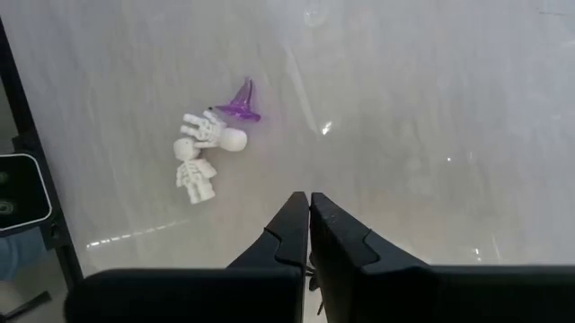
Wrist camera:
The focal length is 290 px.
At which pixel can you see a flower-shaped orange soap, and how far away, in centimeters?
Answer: The camera can't see the flower-shaped orange soap from here.
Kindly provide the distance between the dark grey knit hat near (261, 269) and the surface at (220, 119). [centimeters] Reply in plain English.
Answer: I can't see the dark grey knit hat here.
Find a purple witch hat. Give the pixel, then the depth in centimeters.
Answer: (243, 101), 15.2 centimetres
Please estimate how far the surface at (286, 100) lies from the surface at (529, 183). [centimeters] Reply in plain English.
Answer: Best guess: 11.3 centimetres.
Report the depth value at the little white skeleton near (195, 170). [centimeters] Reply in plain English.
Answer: I'd say 15.5 centimetres.
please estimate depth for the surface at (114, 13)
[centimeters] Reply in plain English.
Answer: Its depth is about 16.9 centimetres.
